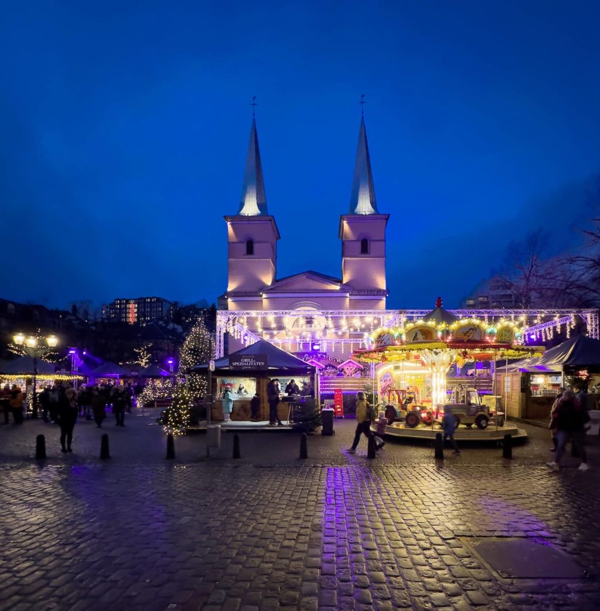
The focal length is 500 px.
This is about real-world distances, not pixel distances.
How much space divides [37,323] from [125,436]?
123ft

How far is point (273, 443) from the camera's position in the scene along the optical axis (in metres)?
14.2

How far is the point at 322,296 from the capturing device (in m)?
48.3

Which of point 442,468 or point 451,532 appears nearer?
point 451,532

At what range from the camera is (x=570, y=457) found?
11.4 m

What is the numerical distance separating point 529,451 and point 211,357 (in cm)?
3153

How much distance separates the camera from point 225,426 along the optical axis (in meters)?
17.8

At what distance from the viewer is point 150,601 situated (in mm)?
4273

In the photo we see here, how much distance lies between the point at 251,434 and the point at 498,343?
829 centimetres

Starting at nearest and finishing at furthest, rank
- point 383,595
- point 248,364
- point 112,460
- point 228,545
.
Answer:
point 383,595
point 228,545
point 112,460
point 248,364

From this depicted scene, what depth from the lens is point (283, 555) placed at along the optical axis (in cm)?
537

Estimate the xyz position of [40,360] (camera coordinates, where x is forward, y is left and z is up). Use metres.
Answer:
(26.12, 13.42, -2.84)

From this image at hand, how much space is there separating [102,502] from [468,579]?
5314 millimetres

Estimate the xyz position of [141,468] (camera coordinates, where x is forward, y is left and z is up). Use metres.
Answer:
(10.30, 3.23, -3.32)

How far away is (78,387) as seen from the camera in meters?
31.6

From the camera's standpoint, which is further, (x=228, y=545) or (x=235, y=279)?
(x=235, y=279)

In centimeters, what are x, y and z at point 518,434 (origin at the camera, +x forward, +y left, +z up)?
(1445, -627, -370)

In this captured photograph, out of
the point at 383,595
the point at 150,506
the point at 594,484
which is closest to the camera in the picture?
the point at 383,595

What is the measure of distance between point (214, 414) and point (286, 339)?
14.3 meters

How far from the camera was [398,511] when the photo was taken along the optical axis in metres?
7.05

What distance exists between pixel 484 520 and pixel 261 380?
14.4 metres

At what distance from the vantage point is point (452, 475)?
9.56m

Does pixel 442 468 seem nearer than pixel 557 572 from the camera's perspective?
No
